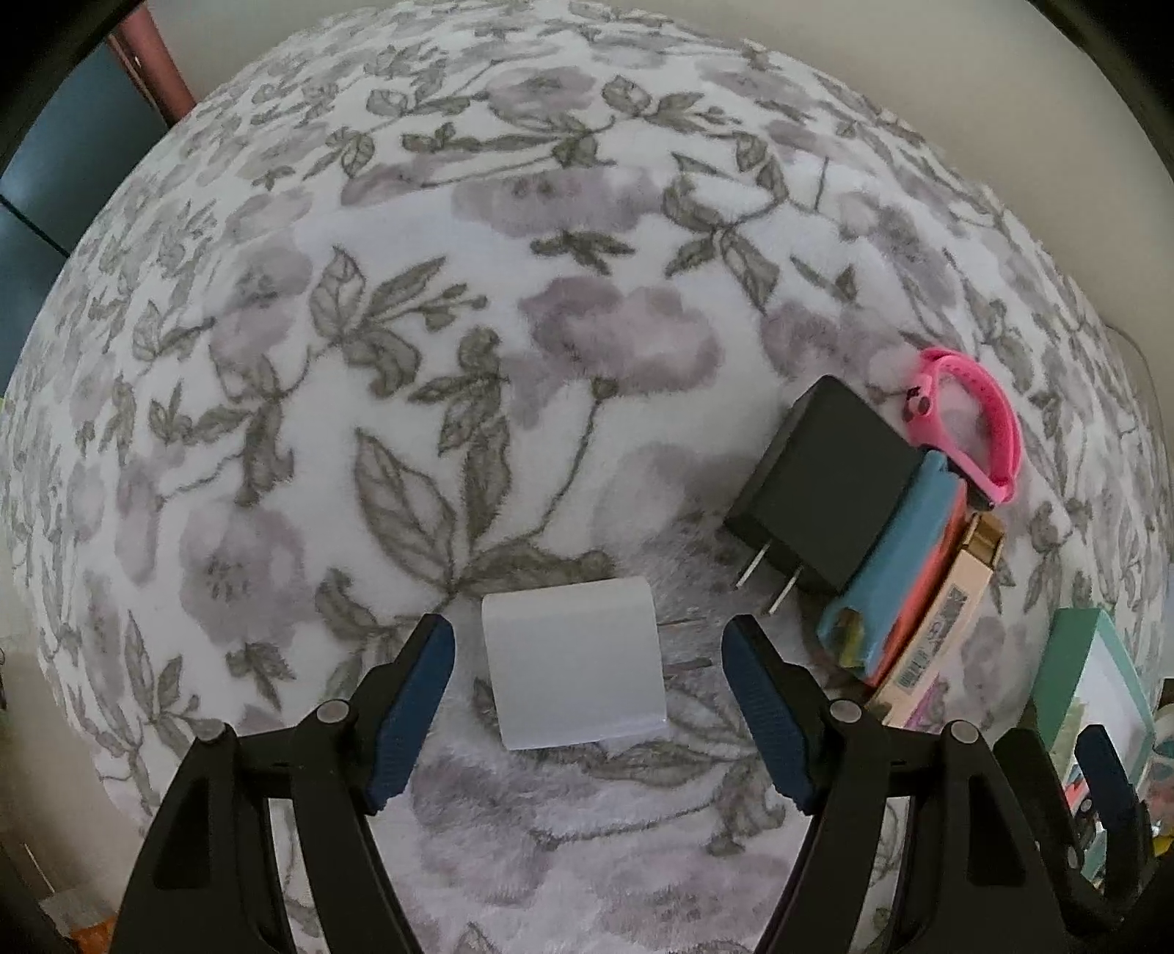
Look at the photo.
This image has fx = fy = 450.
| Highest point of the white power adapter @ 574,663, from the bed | 2.2 centimeters. |
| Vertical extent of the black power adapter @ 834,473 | 3.0 centimeters. |
